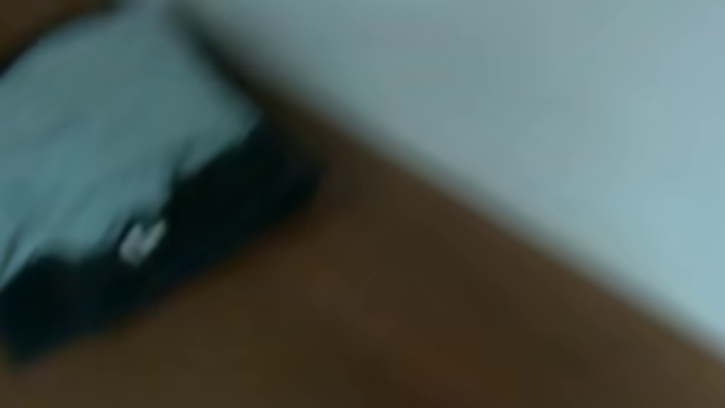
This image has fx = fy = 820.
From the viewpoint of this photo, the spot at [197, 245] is 23.5 inches away.
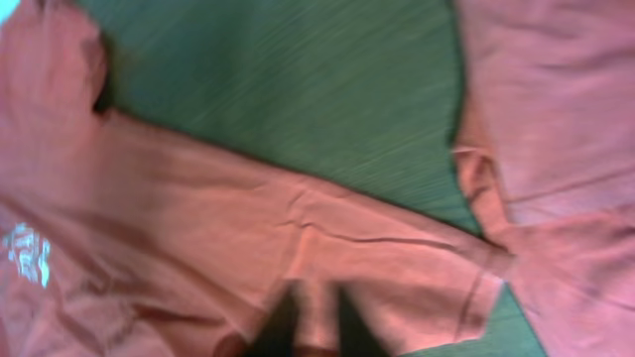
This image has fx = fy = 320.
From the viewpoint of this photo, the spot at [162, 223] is 13.7 inches away.
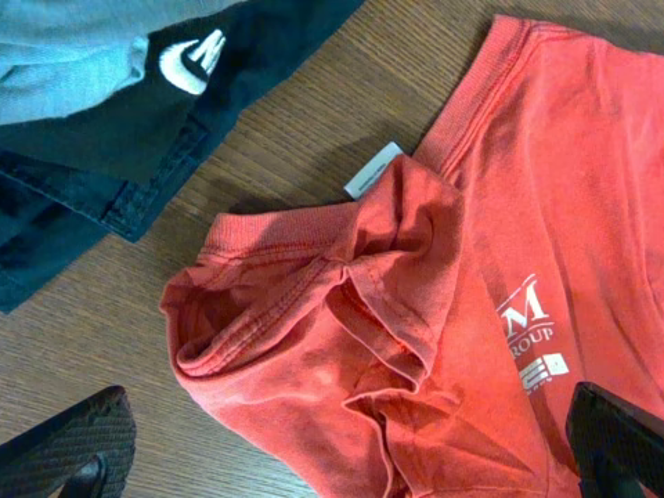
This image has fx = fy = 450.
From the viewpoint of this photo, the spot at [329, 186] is 8.3 inches away.
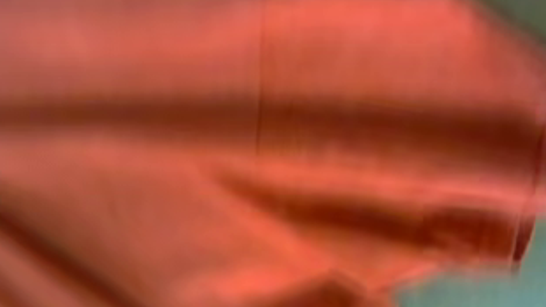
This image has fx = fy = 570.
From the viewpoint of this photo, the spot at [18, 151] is 12.6 inches away.
